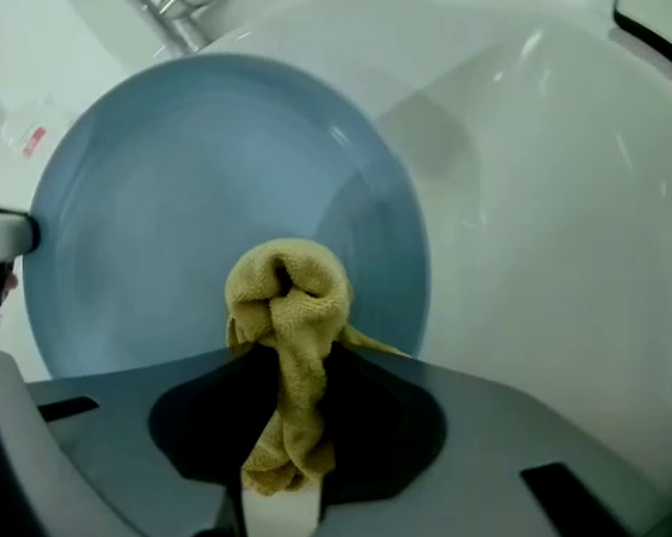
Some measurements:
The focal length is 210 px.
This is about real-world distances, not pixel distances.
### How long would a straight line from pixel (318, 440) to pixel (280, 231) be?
4.6 inches.

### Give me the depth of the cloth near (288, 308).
3.5 inches.

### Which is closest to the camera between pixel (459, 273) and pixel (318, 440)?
Pixel (318, 440).

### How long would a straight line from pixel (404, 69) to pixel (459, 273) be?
4.9 inches.

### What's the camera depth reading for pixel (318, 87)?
4.1 inches.

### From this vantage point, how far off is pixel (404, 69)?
3.5 inches.

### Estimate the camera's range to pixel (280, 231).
4.6 inches.

